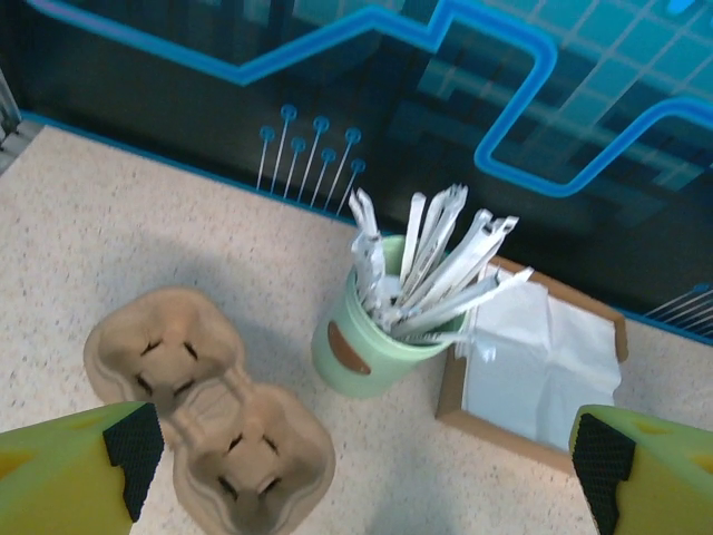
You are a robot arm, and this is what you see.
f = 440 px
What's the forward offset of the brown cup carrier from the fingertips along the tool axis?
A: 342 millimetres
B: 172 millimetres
B
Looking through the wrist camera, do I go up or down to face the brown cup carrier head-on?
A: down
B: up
A
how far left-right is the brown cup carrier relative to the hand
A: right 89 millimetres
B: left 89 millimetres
B
